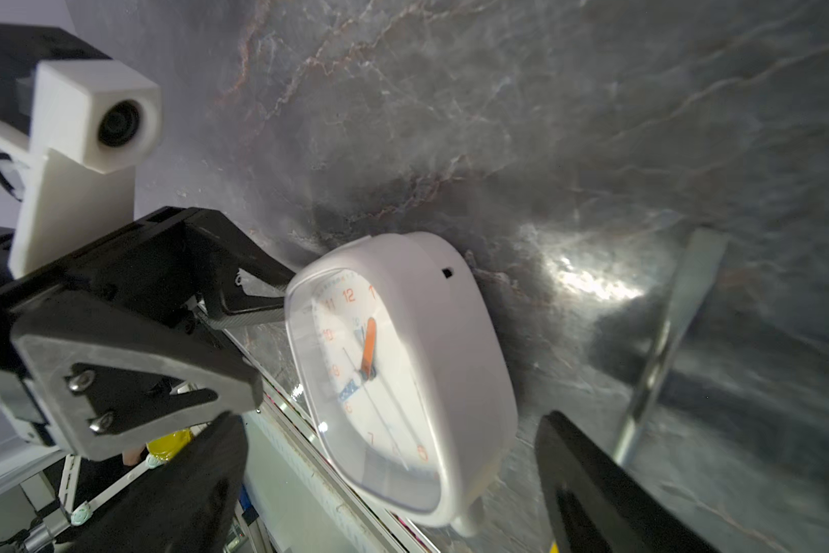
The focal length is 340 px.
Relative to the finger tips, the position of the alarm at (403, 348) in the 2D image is higher.
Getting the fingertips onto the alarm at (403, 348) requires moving 0.004 m to the right, 0.016 m up and 0.014 m forward.
